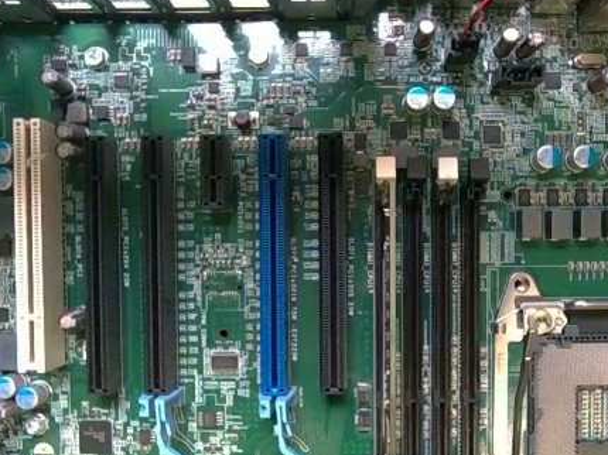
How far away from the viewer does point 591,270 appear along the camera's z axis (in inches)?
7.53

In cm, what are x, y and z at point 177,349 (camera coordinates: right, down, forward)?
(-4.5, 4.4, 20.2)

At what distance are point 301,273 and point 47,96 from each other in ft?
0.37

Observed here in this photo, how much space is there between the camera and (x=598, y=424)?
0.19 metres

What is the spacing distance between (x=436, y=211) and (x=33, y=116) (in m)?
0.15

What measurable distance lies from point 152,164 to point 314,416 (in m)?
0.11

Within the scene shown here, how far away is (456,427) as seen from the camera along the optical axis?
0.19 metres

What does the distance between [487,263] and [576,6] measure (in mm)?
96

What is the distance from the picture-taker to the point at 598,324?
19.0 cm

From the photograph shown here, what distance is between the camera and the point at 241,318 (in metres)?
0.20

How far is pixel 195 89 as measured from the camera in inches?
8.16

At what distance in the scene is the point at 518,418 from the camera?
0.17 m

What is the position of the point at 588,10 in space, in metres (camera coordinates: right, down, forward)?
(0.097, -0.074, 0.187)

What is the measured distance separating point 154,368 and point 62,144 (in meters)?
0.08

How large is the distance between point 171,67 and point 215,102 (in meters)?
0.02

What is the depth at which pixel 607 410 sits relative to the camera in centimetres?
18.7

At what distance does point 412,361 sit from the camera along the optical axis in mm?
194

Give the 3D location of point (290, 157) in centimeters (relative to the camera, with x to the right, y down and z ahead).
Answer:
(-0.4, -2.5, 20.3)
